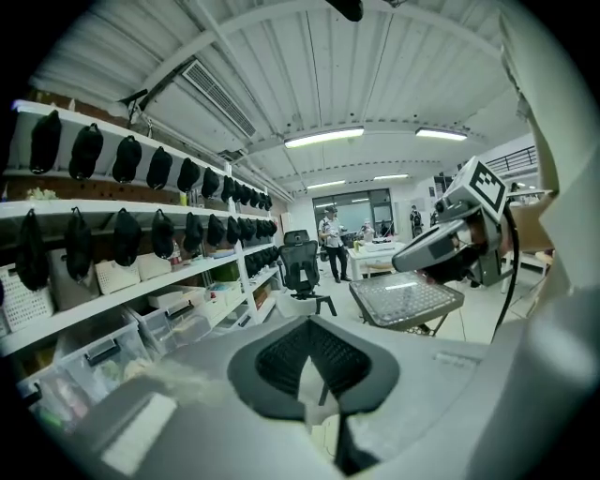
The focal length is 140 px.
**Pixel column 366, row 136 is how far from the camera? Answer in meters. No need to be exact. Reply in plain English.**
Seen from the camera, pixel column 366, row 136 lies at a depth of 2.09 m.

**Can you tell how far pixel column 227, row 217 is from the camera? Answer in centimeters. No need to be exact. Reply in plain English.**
In this image, the depth of pixel column 227, row 217 is roughly 123 cm.

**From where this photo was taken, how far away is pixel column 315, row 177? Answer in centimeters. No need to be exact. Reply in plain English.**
The estimated depth of pixel column 315, row 177 from the camera is 354 cm.

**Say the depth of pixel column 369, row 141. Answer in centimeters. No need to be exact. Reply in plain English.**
Pixel column 369, row 141 lies at roughly 223 cm from the camera.

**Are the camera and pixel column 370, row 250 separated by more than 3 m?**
No

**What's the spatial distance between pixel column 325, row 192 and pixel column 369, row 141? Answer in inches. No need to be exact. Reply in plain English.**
The Euclidean distance from pixel column 325, row 192 to pixel column 369, row 141 measures 89 in.

